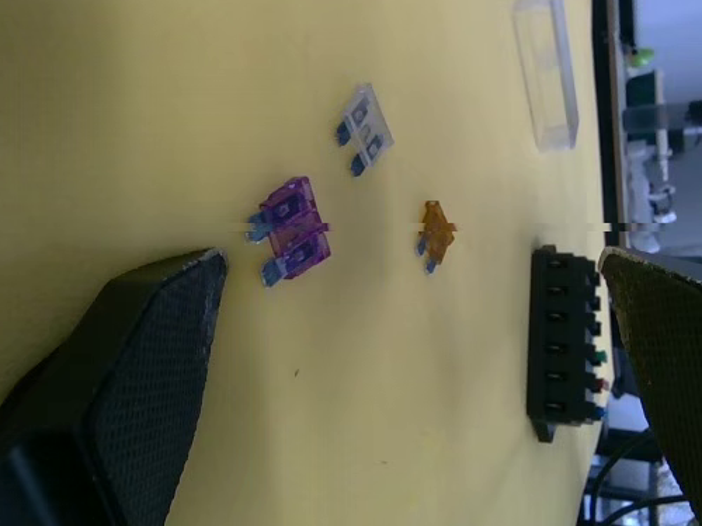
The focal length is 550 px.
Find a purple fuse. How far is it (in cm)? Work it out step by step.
Position in the image: (288, 219)
Endpoints: (271, 195), (302, 271)
Apparent span = sqrt((302 - 271)^2 + (271 - 195)^2) = 82 px
Real span: about 1.8 cm
Depth = focal length * real span / apparent span = 550 * 1.8 / 82 = 12.1 cm
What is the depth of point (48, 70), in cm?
7.2
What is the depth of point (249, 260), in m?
0.105
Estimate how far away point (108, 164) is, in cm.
7.9
